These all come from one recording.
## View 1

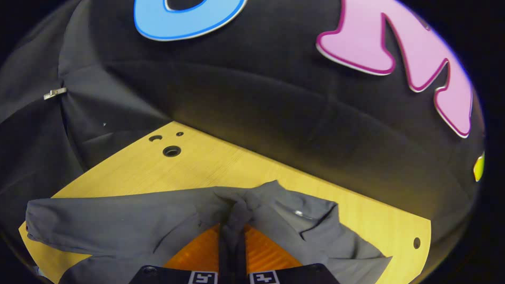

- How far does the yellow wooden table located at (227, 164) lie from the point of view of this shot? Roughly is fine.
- ~17 in
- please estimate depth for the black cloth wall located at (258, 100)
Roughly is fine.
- ~13 in
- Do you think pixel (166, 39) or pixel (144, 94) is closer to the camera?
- pixel (166, 39)
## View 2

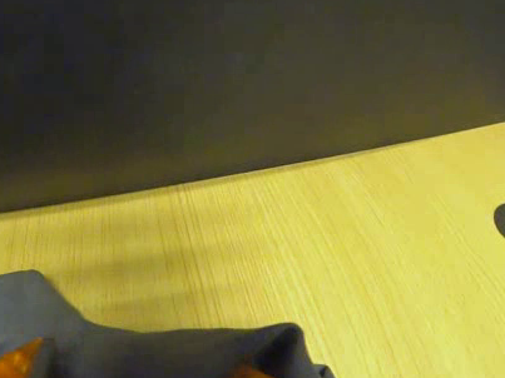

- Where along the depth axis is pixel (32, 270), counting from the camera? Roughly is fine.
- ~10 in
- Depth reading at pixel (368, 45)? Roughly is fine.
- ~9 in
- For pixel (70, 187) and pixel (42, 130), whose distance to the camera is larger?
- pixel (70, 187)
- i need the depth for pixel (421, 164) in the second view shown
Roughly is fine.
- ~14 in
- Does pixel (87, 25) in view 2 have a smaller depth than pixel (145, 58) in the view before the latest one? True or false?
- true
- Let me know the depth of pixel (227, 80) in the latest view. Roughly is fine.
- ~9 in
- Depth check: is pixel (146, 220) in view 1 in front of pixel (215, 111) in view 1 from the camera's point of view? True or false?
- true
